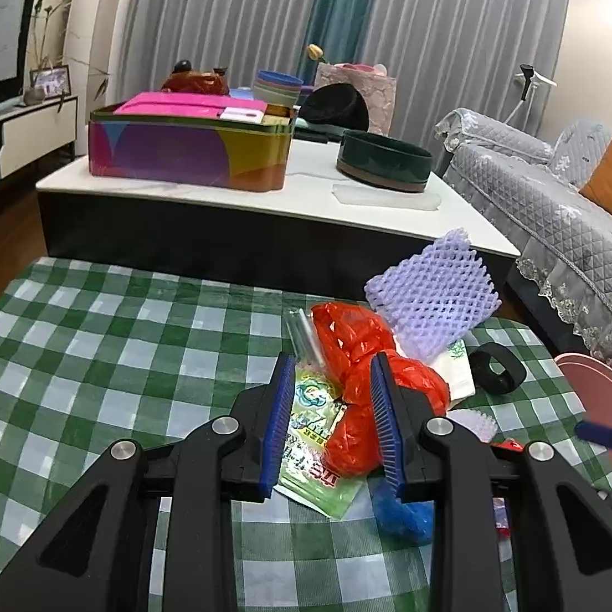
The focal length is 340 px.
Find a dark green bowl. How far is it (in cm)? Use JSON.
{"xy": [384, 168], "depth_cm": 43.8}
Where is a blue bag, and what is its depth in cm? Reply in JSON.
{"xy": [404, 514], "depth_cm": 16.9}
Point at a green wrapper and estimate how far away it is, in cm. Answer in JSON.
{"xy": [315, 447], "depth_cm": 21.9}
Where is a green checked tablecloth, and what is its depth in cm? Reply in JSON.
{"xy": [74, 359], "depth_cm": 22.8}
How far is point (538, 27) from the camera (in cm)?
160.8
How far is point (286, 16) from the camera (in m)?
1.573
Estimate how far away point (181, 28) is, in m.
1.510
